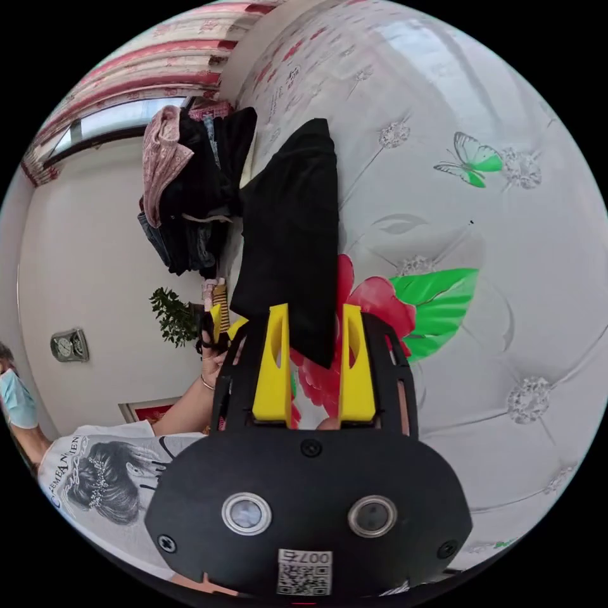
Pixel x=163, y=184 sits 35.7 centimeters from the camera.
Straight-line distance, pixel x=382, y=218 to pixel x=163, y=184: 61.7 centimeters.
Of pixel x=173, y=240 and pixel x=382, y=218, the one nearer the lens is pixel x=382, y=218.
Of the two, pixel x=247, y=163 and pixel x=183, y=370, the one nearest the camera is pixel x=247, y=163.
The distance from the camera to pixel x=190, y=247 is 82.0 centimeters.
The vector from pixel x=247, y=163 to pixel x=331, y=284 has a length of 61.7 centimeters.
